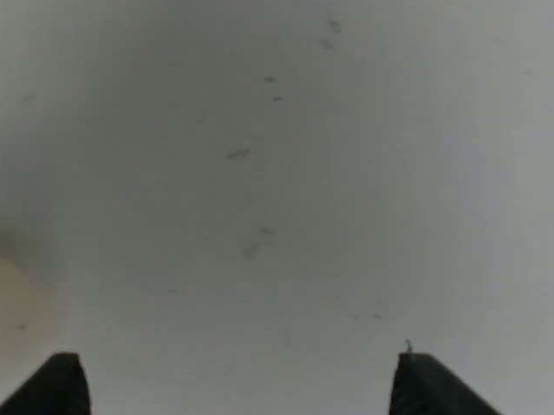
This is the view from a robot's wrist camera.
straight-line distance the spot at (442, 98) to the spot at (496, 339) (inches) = 3.3
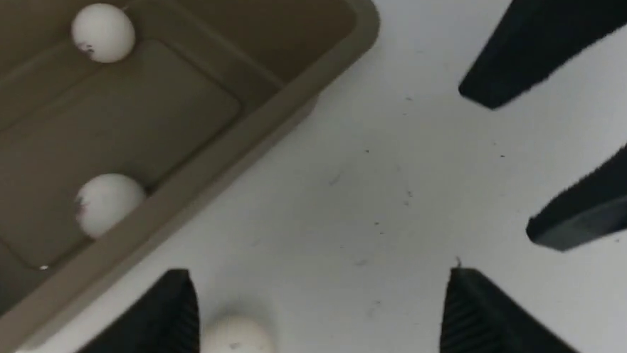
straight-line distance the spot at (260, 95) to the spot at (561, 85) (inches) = 9.1
